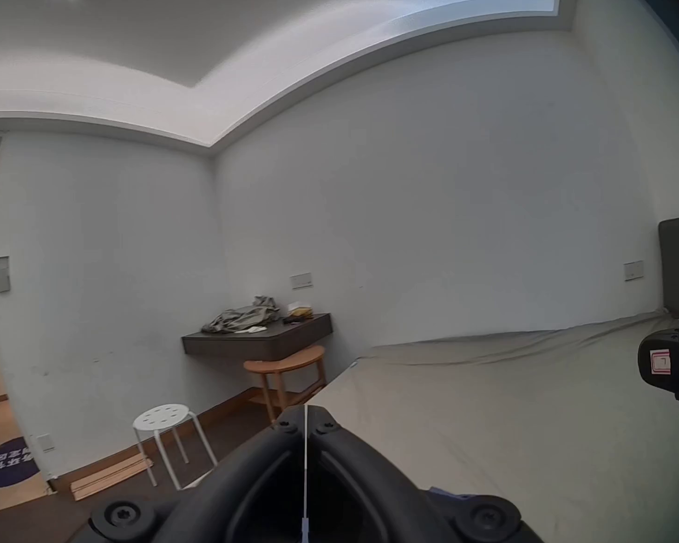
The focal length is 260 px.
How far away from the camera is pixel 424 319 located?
1.499m

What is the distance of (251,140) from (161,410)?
2.103 meters

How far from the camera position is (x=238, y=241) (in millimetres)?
2118

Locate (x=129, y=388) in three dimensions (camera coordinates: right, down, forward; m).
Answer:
(-1.357, 0.746, 1.229)

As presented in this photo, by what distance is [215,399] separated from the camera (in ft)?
5.909

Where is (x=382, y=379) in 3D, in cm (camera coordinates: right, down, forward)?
(20.1, 47.3, 109.6)

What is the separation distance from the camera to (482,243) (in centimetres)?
133.0

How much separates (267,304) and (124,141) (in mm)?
1775

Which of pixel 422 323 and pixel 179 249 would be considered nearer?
pixel 422 323

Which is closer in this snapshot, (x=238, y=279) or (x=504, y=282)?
(x=504, y=282)

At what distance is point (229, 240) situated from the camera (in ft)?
7.107

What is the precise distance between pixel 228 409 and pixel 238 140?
7.719ft

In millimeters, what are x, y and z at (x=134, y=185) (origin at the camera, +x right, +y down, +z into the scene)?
(-1503, -691, 1515)

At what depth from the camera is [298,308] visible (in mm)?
1670

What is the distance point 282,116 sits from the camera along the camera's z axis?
73.11 inches

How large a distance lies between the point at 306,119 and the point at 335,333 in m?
1.574

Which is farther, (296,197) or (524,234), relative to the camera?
(296,197)

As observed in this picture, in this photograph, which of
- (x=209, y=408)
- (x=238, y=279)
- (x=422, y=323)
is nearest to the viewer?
(x=422, y=323)

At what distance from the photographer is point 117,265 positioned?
1344 mm

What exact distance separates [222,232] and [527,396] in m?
2.396

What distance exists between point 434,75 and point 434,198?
0.844m

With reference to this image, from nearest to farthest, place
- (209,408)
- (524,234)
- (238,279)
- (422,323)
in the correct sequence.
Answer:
(524,234), (422,323), (209,408), (238,279)

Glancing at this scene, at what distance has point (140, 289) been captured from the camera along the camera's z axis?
1464 mm
